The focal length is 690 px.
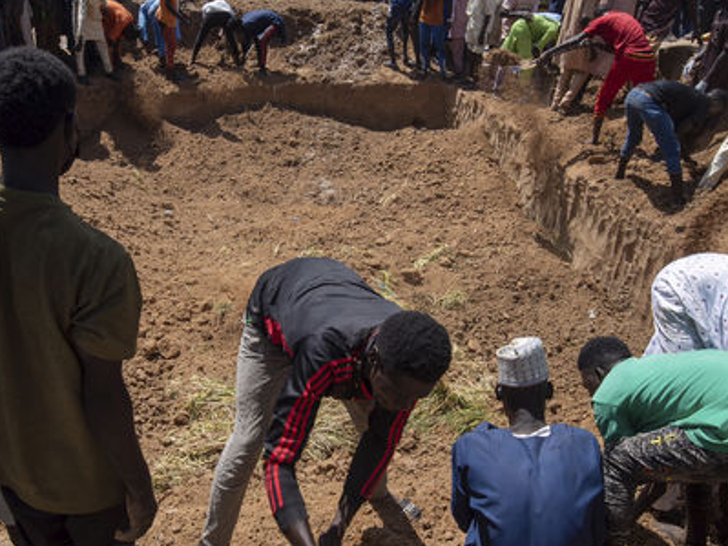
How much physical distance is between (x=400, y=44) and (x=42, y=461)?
12.2 metres

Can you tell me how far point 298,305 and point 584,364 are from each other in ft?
4.78

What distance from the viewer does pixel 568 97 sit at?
8.79 metres

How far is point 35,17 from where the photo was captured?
8939 millimetres

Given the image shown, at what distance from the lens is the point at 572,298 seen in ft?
22.4

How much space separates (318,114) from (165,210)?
4.38 meters

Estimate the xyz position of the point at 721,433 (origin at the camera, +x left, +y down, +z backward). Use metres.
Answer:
(-1.30, 0.59, -2.60)

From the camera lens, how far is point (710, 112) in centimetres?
667

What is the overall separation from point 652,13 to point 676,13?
0.33 metres

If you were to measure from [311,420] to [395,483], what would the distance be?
181 cm

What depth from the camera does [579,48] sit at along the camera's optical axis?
27.8 ft

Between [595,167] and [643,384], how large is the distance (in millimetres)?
5118

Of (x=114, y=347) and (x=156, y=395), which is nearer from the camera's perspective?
(x=114, y=347)

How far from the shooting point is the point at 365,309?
248 cm

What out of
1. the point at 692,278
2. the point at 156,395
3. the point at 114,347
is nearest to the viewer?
the point at 114,347

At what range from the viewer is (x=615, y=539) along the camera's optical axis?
2.73 meters

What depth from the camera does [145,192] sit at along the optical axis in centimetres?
868

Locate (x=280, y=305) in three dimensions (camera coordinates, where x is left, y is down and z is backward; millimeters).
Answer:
(336, 130, -2681)

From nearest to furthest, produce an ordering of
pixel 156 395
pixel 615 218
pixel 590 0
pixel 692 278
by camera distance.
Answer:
pixel 692 278
pixel 156 395
pixel 615 218
pixel 590 0

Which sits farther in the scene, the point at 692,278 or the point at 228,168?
the point at 228,168

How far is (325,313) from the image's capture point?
96.4 inches

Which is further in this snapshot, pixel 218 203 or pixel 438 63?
pixel 438 63

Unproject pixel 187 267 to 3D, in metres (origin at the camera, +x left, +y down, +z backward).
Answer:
(1.85, -0.06, -6.99)
